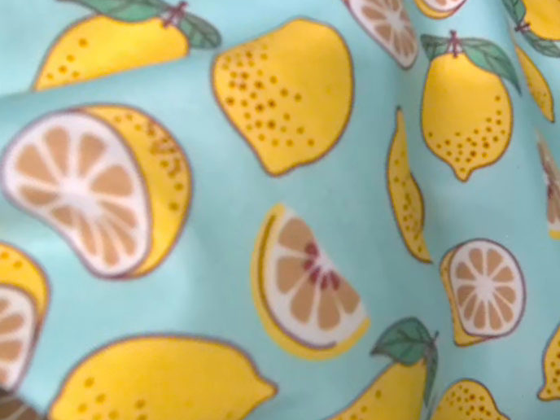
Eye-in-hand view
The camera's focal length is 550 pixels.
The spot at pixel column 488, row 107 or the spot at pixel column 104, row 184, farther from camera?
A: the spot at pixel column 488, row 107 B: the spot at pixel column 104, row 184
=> A
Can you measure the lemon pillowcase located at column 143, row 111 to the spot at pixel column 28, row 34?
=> 2.0 centimeters
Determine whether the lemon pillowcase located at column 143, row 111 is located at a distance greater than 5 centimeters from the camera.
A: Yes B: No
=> A
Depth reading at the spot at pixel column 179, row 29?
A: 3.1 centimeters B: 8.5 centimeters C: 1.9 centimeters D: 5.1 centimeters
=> B
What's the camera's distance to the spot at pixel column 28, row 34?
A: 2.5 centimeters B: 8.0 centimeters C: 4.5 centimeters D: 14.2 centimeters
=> B
